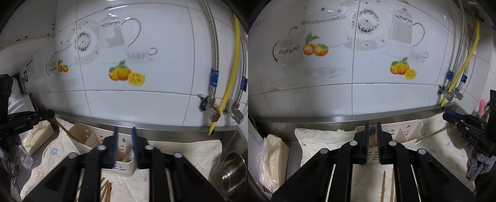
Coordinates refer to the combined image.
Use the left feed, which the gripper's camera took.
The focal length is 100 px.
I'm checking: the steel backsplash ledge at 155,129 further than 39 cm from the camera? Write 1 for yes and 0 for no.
0

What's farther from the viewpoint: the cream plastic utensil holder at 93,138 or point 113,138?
cream plastic utensil holder at 93,138

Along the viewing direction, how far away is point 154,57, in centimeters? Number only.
20.1

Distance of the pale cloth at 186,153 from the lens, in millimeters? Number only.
253

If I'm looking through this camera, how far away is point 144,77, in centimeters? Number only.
23.2

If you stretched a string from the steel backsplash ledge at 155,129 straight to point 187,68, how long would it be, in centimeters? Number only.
19.6

